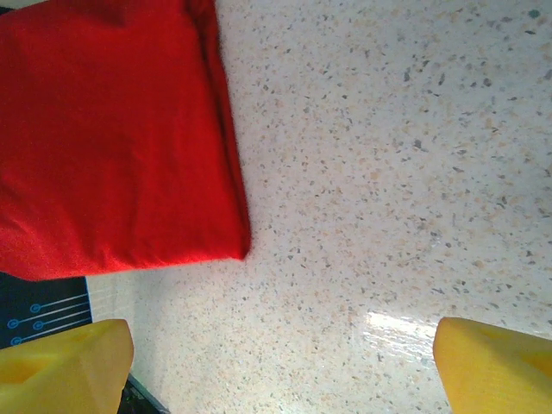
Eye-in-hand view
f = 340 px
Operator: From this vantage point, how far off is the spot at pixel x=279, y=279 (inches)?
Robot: 9.3 in
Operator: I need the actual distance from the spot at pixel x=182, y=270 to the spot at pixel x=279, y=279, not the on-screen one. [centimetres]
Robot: 15.1 cm
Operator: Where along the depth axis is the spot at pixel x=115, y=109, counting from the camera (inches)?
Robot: 10.2 in
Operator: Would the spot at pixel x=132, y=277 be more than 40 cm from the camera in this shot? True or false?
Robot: True
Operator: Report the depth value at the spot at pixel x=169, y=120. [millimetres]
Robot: 255 mm
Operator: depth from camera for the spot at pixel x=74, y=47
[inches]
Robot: 9.5 in
